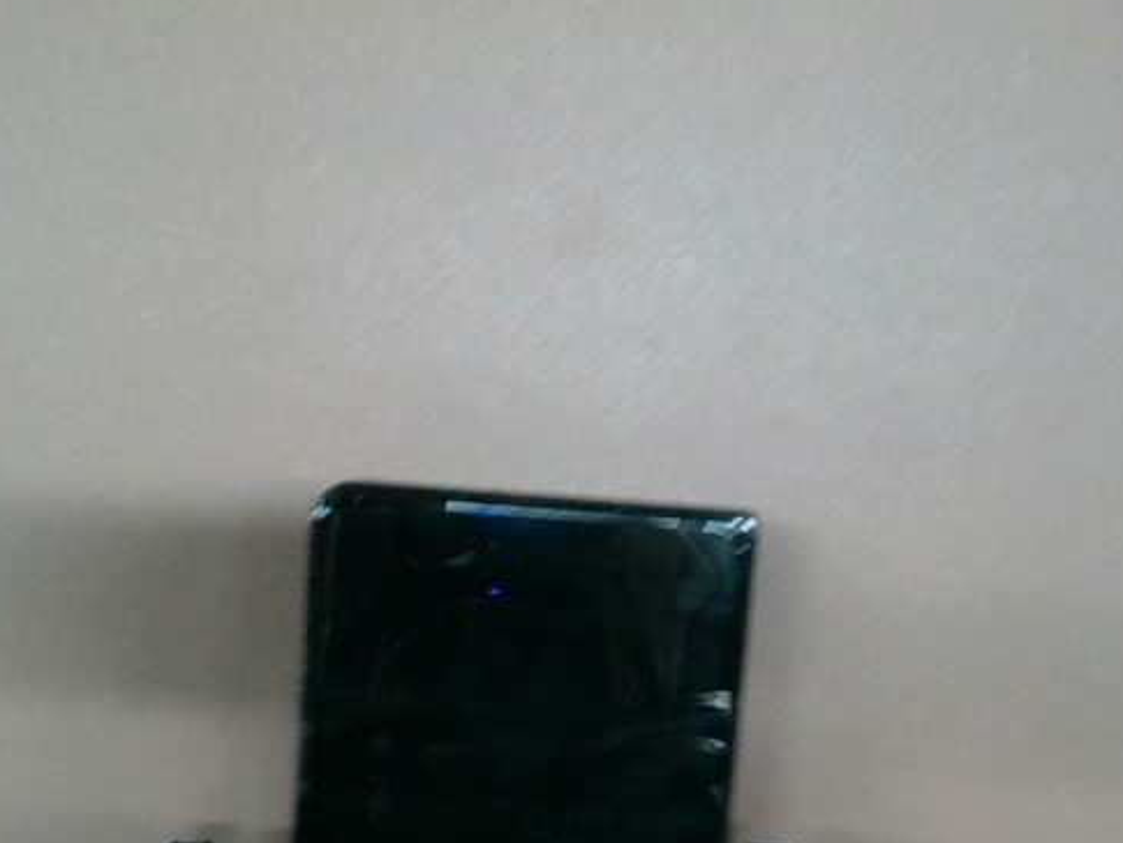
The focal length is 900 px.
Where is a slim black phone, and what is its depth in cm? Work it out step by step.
Pixel: (521, 680)
Edge pixels: (301, 775), (730, 805)
Size in the image = √((730 - 301)² + (805 - 775)²) = 430 px
True size ≈ 7.0 cm
Distance from the camera = focal length · true size / size in the image = 900 · 7.0 / 430 = 14.7 cm
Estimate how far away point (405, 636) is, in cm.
14.2
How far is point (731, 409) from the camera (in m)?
0.150
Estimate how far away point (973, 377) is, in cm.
15.1
